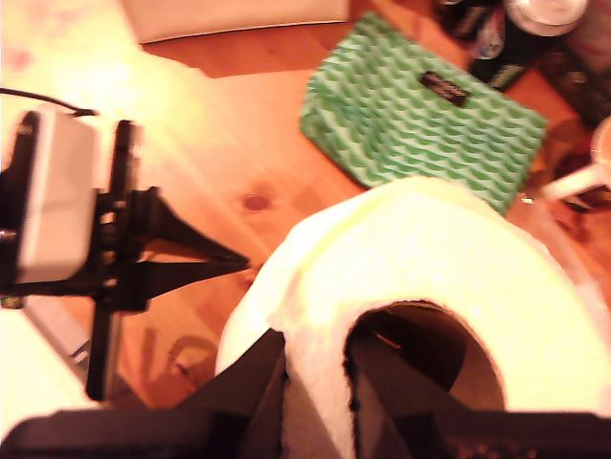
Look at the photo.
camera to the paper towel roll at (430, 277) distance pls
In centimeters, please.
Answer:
Approximately 10.7 centimeters.
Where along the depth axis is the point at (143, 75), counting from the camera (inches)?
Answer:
Approximately 18.1 inches.
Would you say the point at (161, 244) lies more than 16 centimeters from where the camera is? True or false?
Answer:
True.
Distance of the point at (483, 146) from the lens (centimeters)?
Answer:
Approximately 42.3 centimeters.
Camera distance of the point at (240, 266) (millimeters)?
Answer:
Approximately 314 millimeters.
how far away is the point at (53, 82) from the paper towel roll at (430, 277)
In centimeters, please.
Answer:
Approximately 49.0 centimeters.
